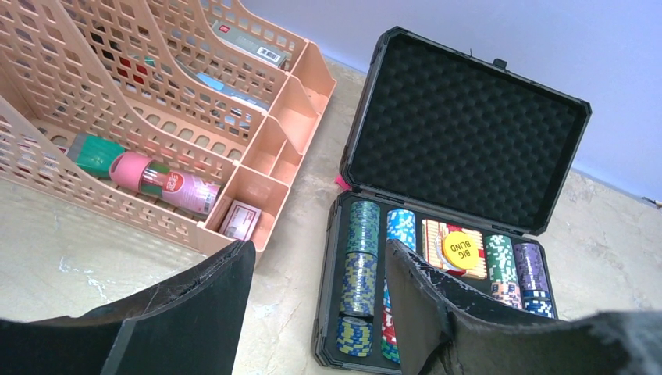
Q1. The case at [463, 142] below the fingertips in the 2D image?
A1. No.

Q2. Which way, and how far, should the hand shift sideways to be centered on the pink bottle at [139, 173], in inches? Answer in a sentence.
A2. The horizontal offset in the image from the tool tip to the pink bottle at [139, 173] is 8.3 in to the left.

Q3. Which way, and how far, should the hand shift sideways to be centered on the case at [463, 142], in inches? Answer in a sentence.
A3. The horizontal offset in the image from the tool tip to the case at [463, 142] is 7.5 in to the right.

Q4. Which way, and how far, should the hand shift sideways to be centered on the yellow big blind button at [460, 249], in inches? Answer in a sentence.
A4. The horizontal offset in the image from the tool tip to the yellow big blind button at [460, 249] is 6.6 in to the right.

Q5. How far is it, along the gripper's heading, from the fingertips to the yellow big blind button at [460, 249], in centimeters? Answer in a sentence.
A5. The approach depth from the fingertips to the yellow big blind button at [460, 249] is about 15.0 cm.

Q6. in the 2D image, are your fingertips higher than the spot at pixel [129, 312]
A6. Yes.

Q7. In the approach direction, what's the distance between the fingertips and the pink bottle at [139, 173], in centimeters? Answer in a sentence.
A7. Along the tool axis, the pink bottle at [139, 173] sits beyond the tool tip by 18.3 cm.

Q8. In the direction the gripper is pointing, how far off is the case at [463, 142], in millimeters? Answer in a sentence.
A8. Counting only the direction the gripper points, the case at [463, 142] is ahead of the jaw tips by 294 mm.

